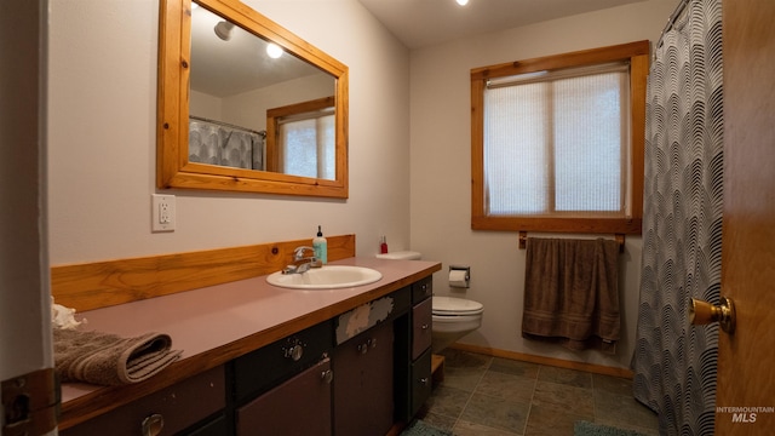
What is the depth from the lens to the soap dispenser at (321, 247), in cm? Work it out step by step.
Edges: (320, 225), (320, 263)
Physical size across the line of sight ≈ 19.1 cm
Apparent size = 263 - 225 = 38 px
Focal length ≈ 340 px
Depth = focal length * physical size / apparent size = 340 * 19.1 / 38 = 170.9 cm
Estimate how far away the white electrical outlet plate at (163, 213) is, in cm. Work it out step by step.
Edges: (163, 194), (163, 232)
Physical size across the line of sight ≈ 12.8 cm
Apparent size = 232 - 194 = 38 px
Depth = focal length * physical size / apparent size = 340 * 12.8 / 38 = 114.5 cm
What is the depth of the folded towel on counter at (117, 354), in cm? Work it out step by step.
Edges: (53, 348), (182, 354)
Physical size across the line of sight ≈ 21.5 cm
Apparent size = sqrt((182 - 53)^2 + (354 - 348)^2) = 129 px
Depth = focal length * physical size / apparent size = 340 * 21.5 / 129 = 56.7 cm
